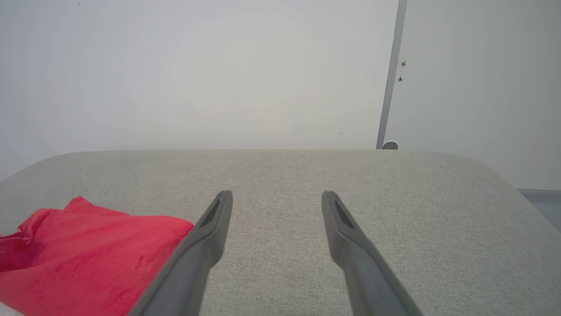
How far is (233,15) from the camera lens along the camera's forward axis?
0.525 meters

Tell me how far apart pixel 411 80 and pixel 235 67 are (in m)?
0.441

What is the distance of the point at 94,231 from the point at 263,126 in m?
0.477

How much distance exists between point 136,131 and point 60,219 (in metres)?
0.541

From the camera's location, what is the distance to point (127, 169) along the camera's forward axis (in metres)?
0.446

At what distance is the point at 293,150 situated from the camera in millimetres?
462

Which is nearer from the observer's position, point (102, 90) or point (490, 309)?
point (490, 309)

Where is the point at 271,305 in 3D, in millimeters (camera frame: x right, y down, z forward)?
(-9, 138, 212)

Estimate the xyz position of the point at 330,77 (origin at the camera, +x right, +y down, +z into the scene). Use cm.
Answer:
(12.6, -19.9, 56.8)

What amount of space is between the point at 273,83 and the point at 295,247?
17.70 inches

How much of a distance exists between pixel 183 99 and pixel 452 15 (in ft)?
2.258

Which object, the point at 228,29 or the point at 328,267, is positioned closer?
the point at 328,267

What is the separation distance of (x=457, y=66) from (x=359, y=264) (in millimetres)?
653

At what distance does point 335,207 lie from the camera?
0.097 m

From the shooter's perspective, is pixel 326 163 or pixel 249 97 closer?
pixel 326 163

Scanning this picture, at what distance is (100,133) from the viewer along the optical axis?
2.552ft

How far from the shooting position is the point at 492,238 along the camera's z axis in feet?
0.843

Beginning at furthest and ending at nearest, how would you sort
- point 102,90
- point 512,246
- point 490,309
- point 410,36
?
point 102,90 → point 410,36 → point 512,246 → point 490,309

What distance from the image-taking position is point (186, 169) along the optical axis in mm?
422

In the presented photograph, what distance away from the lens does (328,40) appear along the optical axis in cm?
52.5

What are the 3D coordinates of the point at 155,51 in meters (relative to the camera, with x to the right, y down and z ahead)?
(-0.333, -0.283, 0.596)

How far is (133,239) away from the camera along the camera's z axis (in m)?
0.251

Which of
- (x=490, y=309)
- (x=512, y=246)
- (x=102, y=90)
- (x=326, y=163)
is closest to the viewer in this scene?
(x=490, y=309)
